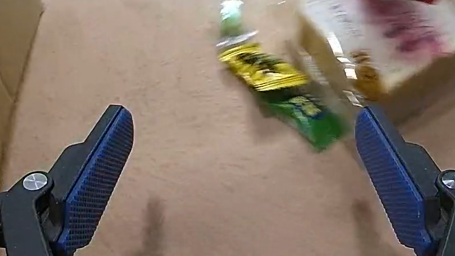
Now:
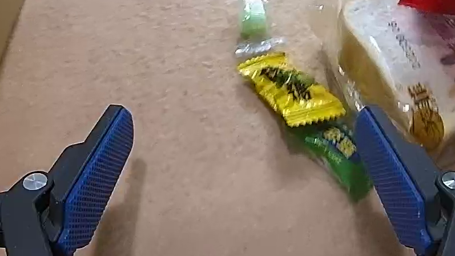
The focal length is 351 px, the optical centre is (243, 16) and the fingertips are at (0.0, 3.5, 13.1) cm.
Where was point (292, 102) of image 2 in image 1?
[262, 75]
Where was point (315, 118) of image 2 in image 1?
[281, 86]
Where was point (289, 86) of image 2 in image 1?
[260, 64]
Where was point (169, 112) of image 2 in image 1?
[166, 93]
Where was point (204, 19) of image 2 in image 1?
[191, 23]
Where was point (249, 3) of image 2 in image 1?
[226, 6]
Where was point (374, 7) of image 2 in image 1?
out of view
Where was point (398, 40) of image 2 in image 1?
[346, 21]
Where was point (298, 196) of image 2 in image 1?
[273, 149]
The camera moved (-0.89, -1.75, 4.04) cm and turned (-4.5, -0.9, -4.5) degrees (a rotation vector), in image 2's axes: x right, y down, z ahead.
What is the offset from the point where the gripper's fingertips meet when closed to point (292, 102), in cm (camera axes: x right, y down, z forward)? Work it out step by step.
Same point in image 1: (262, 75)
Lens distortion: small
With the camera's turn undone = (262, 75) rotated by (4.5, 0.9, 4.5) degrees = (264, 49)
Disparity in y = 49 - 102 = -53 px
Pixels from centre = 49 - 16 = 33 px
Depth = (focal length · move down - pixels from centre · move ahead) / disparity = (351 · (-1.75) - 33 · 4.04) / (-53) = (-614.25 - 133.32) / (-53) = -747.57 / (-53) = 14.1 cm
Right of the camera = (x - centre x) · depth / focal length = (292 - 243) · 14.1 / 351 = 2.0 cm
Down from the camera = (y - centre y) · depth / focal length = (102 - 16) · 14.1 / 351 = 3.5 cm
From the fingertips = (right, down, depth) - fingertips = (2.0, 3.5, 14.1) - (0.0, 3.5, 13.1) = (2.0, 0.0, 1.0) cm
Would the fingertips close on that exact spot? maybe
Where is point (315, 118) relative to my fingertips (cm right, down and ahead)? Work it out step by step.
Same point in image 1: (281, 86)
Lens distortion: small
With the camera's turn undone = (281, 86) rotated by (4.5, 0.9, 4.5) degrees = (282, 61)
Disparity in y = 61 - 118 = -57 px
Pixels from centre = 61 - 16 = 45 px
Depth = (focal length · move down - pixels from centre · move ahead) / disparity = (351 · (-1.75) - 45 · 4.04) / (-57) = (-614.25 - 181.8) / (-57) = -796.05 / (-57) = 14.0 cm
Right of the camera ≈ 3.0 cm
Down from the camera ≈ 4.3 cm
From the fingertips = (right, down, depth) - fingertips = (3.0, 4.3, 14.0) - (0.0, 3.5, 13.1) = (3.0, 0.8, 0.9) cm
Would the fingertips close on that exact spot? maybe
